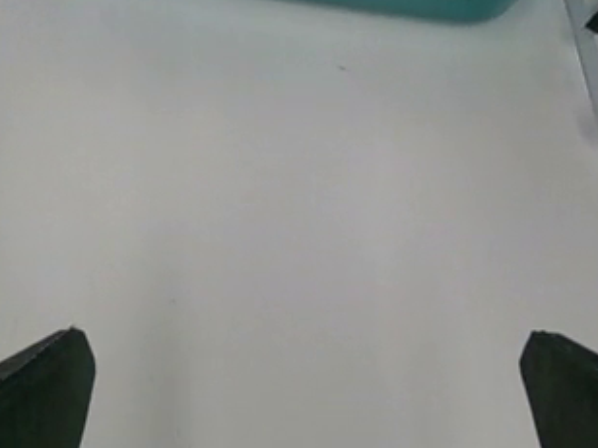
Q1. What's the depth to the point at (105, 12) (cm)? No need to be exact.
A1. 47

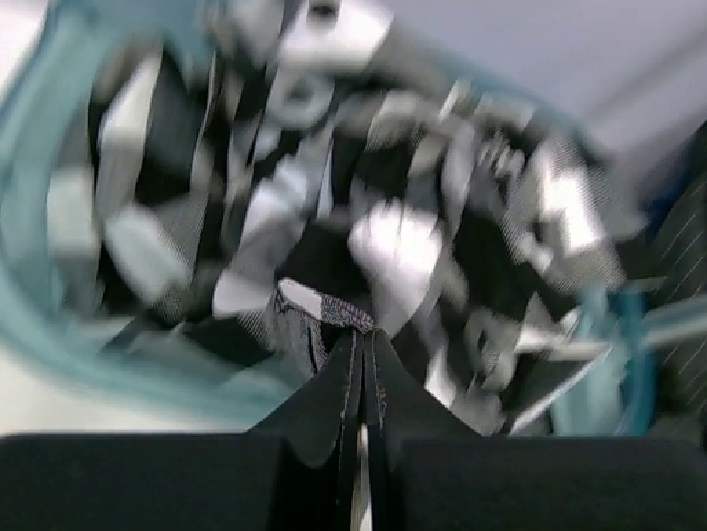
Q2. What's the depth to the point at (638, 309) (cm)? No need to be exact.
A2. 34

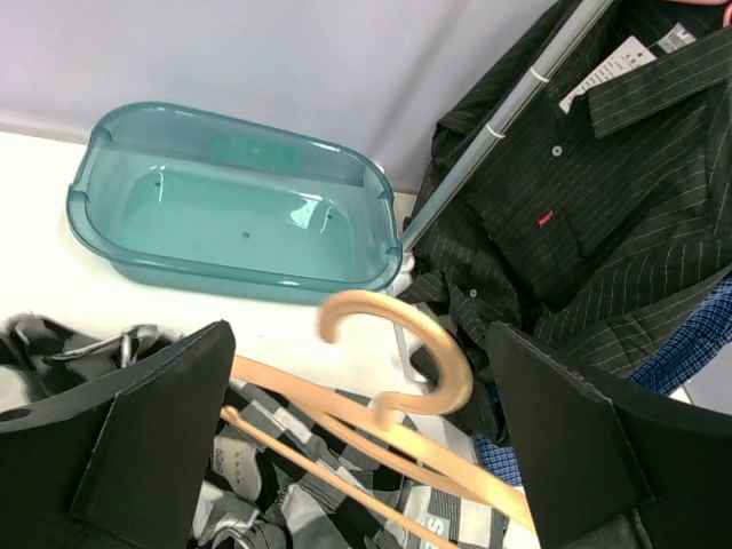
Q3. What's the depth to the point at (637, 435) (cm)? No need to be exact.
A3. 7

